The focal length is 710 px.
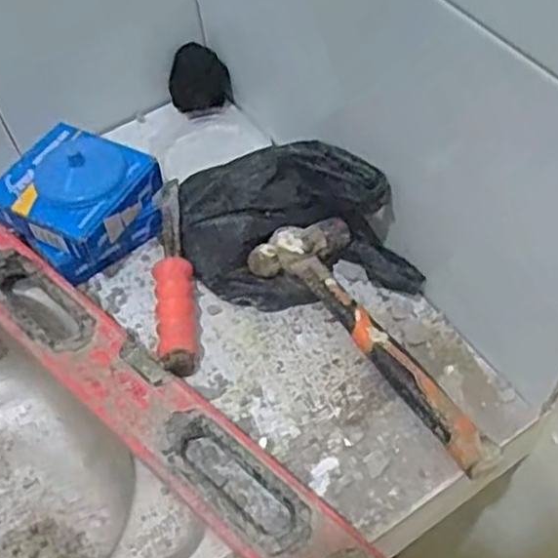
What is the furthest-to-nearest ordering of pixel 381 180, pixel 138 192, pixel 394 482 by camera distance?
pixel 138 192
pixel 381 180
pixel 394 482

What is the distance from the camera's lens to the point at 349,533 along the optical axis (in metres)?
0.469

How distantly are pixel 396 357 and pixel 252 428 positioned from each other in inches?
4.92

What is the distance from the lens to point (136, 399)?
54.2cm

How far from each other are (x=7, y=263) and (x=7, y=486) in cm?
21.4

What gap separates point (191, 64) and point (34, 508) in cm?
46.5

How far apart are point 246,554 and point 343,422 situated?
129 millimetres

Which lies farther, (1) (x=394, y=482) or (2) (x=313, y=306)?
(2) (x=313, y=306)

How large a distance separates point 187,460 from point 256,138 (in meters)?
0.367

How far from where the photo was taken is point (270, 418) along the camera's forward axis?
55.3cm

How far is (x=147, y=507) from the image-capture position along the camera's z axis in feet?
1.716

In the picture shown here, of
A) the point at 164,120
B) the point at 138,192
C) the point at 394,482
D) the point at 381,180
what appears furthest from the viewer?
the point at 164,120

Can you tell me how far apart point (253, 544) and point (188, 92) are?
480 mm

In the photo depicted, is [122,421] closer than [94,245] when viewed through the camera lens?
Yes

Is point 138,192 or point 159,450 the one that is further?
point 138,192

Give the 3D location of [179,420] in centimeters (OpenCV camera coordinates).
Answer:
(-7.4, 10.6, 52.5)

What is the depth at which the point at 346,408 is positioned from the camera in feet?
1.807

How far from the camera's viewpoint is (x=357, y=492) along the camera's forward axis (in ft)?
1.676

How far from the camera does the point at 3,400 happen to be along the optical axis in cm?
71.7

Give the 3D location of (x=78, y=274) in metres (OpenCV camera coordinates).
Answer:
(-0.178, -0.004, 0.637)

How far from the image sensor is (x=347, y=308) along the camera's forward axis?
0.573 meters

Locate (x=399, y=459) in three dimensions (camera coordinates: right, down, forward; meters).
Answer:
(0.090, 0.135, 0.521)

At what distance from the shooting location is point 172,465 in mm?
505
